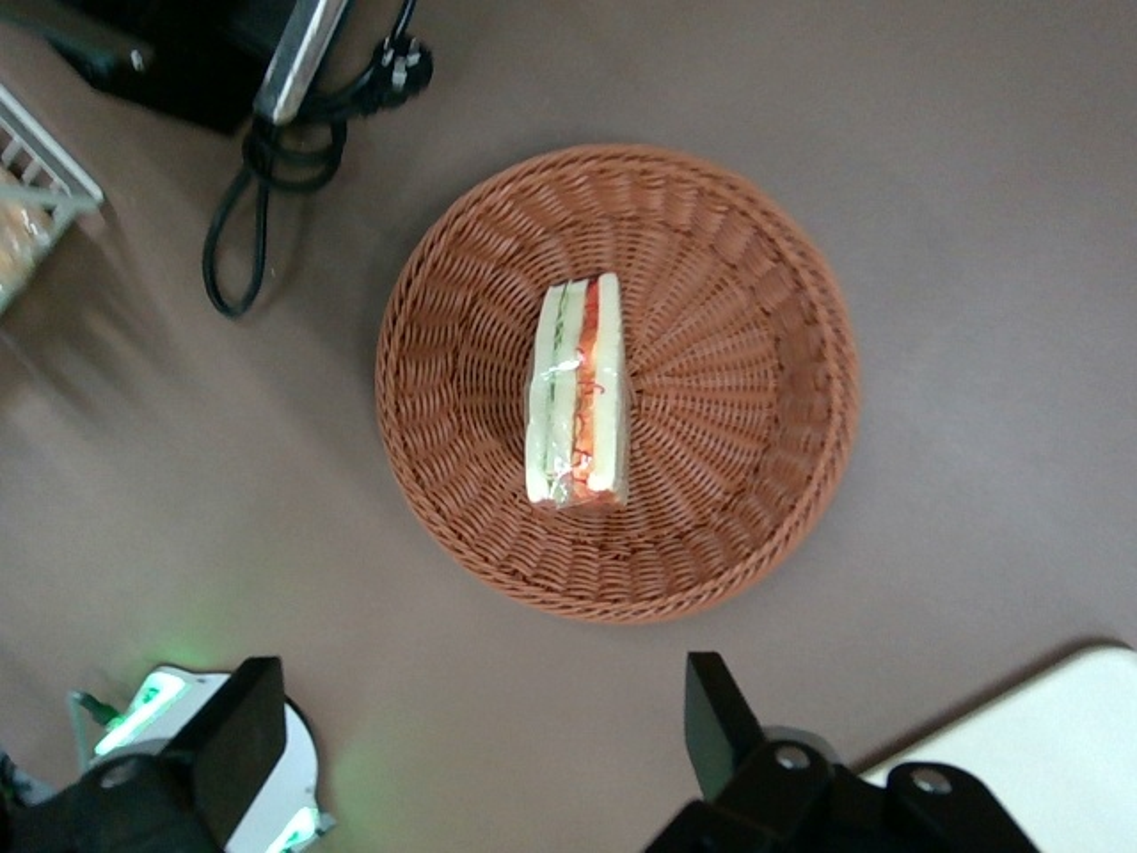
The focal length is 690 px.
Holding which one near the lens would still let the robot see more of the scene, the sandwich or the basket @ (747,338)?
the sandwich
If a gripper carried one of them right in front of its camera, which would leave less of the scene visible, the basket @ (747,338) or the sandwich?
the basket
